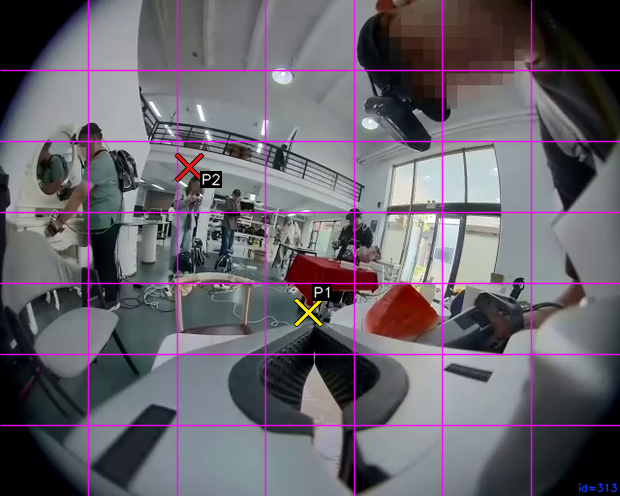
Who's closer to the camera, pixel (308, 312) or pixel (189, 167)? pixel (308, 312)
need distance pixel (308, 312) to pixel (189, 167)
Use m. 4.99
